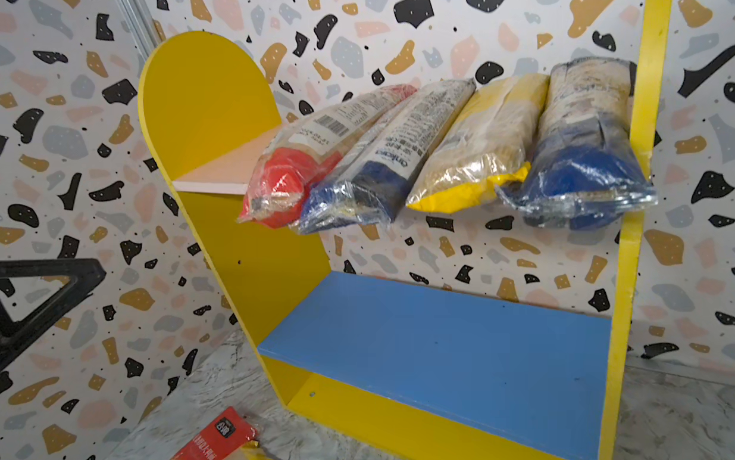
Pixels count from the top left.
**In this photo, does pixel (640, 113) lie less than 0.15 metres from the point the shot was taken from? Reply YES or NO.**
NO

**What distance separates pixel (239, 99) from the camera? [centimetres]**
about 59.1 centimetres

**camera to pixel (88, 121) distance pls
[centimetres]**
about 77.7 centimetres

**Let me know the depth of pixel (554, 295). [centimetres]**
about 65.5 centimetres

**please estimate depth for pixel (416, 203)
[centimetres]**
about 27.4 centimetres

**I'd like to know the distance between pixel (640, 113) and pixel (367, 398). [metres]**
about 0.575 metres

